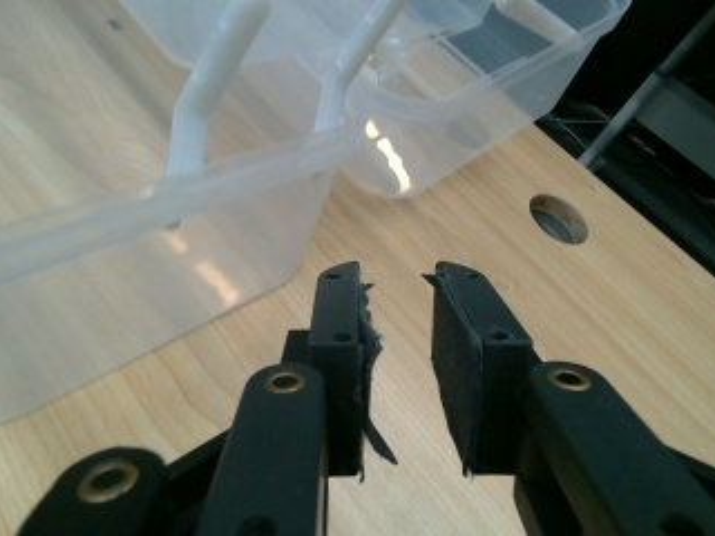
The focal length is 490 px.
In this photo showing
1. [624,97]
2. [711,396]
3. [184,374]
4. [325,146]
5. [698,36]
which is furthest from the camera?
[624,97]

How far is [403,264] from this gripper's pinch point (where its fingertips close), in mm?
176

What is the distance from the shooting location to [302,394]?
67mm

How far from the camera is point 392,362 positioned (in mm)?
247

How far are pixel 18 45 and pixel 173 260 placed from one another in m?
0.238

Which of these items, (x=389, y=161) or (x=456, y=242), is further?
(x=456, y=242)

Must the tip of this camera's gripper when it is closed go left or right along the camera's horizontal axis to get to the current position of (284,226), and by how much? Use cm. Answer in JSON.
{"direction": "left", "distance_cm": 4.0}

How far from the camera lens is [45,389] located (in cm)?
18.1

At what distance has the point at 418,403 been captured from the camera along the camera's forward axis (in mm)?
238

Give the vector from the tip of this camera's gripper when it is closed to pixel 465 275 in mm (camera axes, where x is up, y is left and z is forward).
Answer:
(5, -13, -13)

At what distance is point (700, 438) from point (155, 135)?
0.364 metres

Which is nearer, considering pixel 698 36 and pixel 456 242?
pixel 456 242

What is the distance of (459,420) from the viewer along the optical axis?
85mm

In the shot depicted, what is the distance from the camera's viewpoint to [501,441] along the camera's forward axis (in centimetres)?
7.9

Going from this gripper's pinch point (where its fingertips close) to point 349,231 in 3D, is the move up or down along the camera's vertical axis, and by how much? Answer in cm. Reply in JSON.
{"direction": "up", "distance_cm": 2.9}

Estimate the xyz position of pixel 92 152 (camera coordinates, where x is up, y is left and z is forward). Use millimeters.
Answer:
(64, 147, 269)

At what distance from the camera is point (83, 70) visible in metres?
0.306

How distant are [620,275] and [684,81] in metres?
1.432

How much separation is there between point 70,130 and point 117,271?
16.4 cm

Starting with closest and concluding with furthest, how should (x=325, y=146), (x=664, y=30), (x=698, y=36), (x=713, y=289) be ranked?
(x=325, y=146)
(x=713, y=289)
(x=698, y=36)
(x=664, y=30)

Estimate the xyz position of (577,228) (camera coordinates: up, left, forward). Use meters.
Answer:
(0.030, -0.167, 0.368)

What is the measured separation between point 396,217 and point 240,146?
0.108 meters

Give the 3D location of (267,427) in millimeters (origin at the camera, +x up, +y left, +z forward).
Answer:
(-20, 11, 60)

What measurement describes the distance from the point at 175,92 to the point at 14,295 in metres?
0.219

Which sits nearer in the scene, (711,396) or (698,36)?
(711,396)

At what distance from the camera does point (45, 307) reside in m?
0.149

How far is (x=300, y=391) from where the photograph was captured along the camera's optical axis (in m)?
0.067
